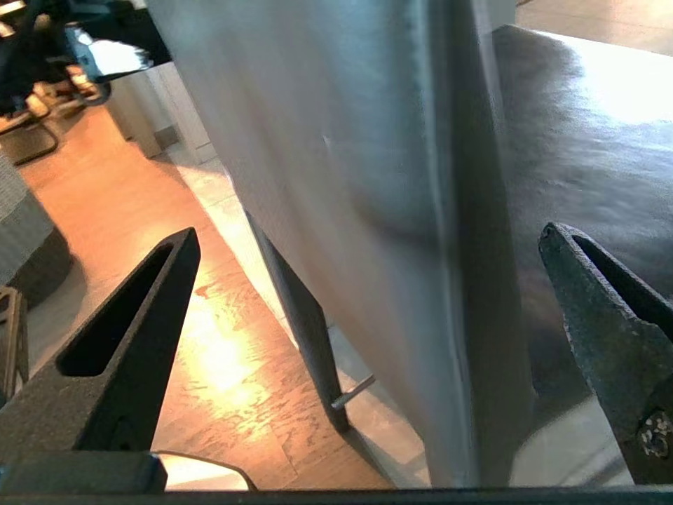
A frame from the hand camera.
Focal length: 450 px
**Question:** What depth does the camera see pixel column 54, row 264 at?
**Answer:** 1.30 m

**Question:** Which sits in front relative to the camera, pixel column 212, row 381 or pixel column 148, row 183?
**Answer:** pixel column 212, row 381

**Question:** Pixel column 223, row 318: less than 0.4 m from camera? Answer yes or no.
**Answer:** no

